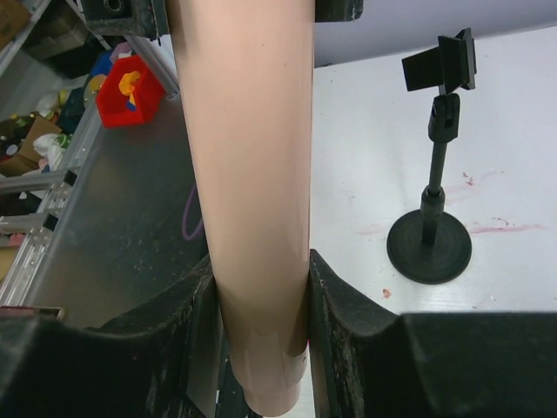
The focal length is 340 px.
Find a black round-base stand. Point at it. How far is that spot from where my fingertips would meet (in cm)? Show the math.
Where the fingertips would meet: at (266, 256), depth ≈ 14.9 cm
Black round-base stand: at (430, 265), depth ≈ 45.3 cm
Ahead = object depth − fingertip depth = 45.3 − 14.9 = 30.4 cm
Right of the fingertips ≈ 20.5 cm
Down from the fingertips ≈ 5.3 cm
Total distance = √(ahead² + right² + down²) = √(30.4² + 20.5² + 5.3²) = 37.0 cm
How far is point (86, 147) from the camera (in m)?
0.853
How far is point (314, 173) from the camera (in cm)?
60.2
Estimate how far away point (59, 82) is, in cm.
263.5
